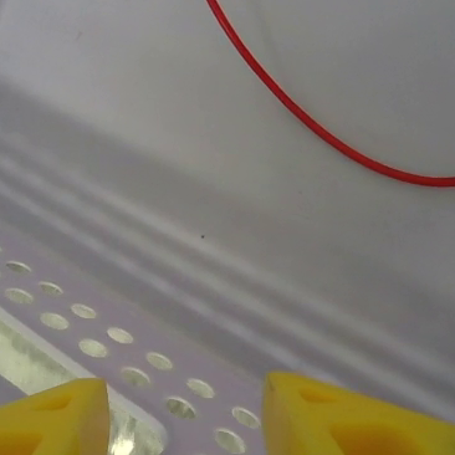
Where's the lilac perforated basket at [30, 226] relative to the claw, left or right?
left
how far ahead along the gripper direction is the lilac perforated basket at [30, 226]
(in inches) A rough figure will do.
4
